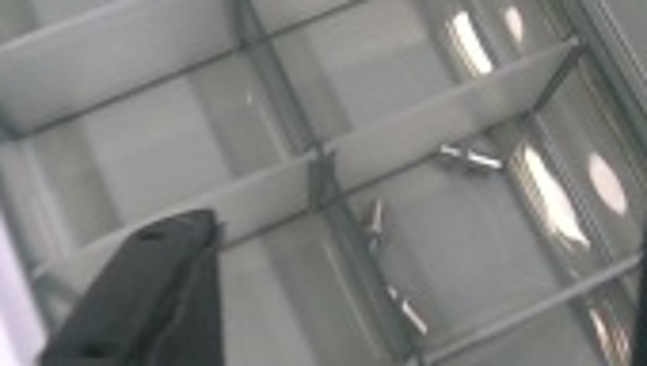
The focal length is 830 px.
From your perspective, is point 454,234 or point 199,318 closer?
point 199,318

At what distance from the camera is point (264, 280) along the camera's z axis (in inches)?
8.10

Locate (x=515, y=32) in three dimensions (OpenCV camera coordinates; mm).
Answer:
(53, -41, 225)

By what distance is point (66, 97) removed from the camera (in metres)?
0.205

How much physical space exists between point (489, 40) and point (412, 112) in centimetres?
5.9

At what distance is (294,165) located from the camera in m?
0.173

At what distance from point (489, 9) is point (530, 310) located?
86 mm

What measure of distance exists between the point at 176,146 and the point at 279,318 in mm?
52

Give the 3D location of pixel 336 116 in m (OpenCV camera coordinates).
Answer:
(0.004, -0.017, 0.219)

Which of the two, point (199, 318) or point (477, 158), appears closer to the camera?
point (199, 318)

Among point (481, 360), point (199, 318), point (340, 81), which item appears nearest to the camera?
point (199, 318)

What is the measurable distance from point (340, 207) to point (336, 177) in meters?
0.011

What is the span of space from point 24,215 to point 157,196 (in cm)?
3.4

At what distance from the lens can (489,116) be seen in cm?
20.4

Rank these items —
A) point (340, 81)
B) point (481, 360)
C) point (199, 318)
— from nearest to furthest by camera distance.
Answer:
point (199, 318)
point (481, 360)
point (340, 81)

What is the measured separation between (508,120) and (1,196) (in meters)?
0.124

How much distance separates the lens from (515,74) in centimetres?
18.3

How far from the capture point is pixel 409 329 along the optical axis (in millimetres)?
201

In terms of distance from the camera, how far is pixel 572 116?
217mm

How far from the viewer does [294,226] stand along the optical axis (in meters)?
0.209

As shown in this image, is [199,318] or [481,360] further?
[481,360]

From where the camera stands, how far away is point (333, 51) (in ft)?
0.733

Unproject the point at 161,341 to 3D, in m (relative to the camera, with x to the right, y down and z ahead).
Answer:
(-0.014, 0.014, 0.075)
